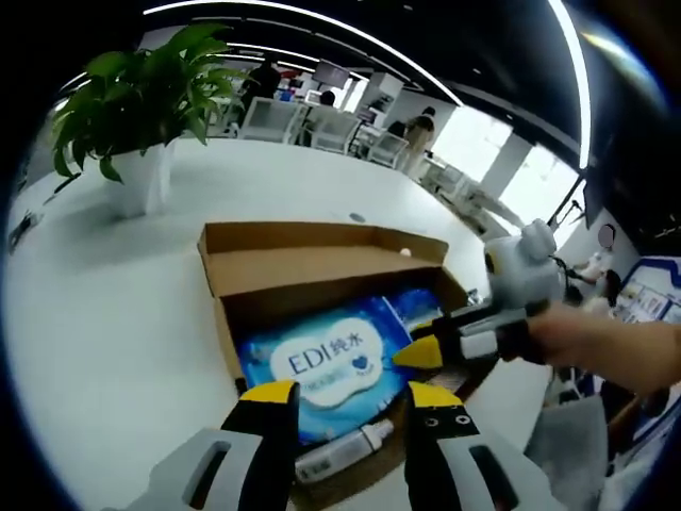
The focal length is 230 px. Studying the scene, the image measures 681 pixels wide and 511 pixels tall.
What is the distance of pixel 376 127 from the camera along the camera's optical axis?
10.375ft

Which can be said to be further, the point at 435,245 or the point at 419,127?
the point at 419,127

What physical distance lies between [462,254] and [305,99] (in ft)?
10.068

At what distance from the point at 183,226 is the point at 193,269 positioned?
106 mm

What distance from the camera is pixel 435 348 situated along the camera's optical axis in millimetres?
179

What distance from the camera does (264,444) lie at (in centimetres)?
4.9

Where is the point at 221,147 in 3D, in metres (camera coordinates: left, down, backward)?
(0.434, -0.444, -0.565)

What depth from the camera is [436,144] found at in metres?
4.512

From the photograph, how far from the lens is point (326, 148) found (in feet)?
7.536

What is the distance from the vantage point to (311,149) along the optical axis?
85.2 centimetres

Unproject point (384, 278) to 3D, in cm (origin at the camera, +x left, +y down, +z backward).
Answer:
(-3.7, -0.2, -24.9)

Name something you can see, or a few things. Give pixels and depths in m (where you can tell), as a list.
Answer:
- potted plant (139, 96)
- table (106, 319)
- small white bottle (346, 452): 0.146 m
- brown cardboard shoe box (319, 266): 0.237 m

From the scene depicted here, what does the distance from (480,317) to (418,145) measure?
343.9 cm

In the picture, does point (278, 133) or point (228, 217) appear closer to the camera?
point (228, 217)

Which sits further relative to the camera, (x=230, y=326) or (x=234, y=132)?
(x=234, y=132)

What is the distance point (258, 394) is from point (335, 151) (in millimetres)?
2806

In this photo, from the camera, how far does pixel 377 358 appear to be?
0.208 metres

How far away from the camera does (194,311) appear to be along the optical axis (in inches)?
8.19
